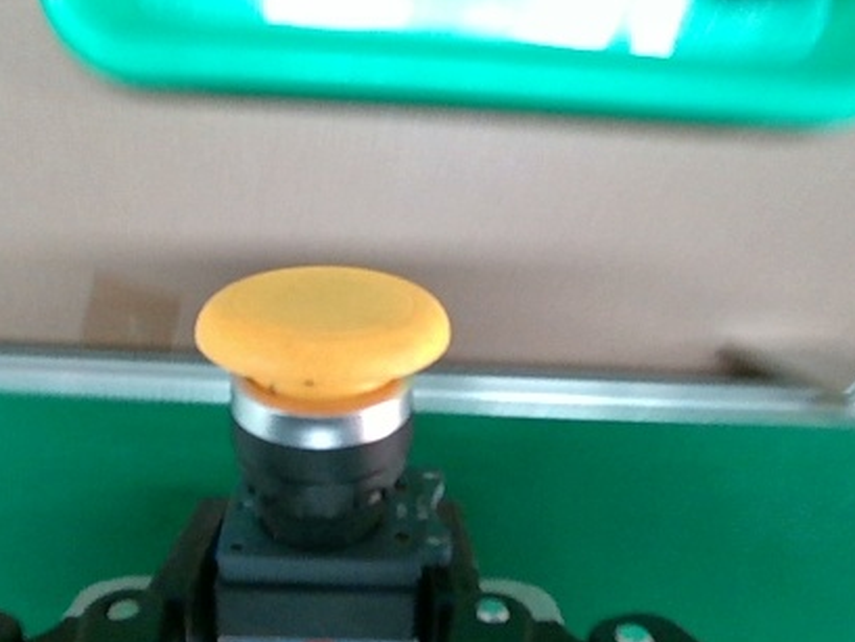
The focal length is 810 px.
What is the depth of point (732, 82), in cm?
22.9
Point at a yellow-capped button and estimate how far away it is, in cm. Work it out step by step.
Location: (318, 333)
Endpoints: (195, 334), (448, 334)
Span in the image = 448 - 195 = 253 px
Real span ≈ 3.9 cm
Depth = focal length * real span / span in the image = 810 * 3.9 / 253 = 12.5 cm
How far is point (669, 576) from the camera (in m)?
0.195
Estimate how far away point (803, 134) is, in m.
0.249
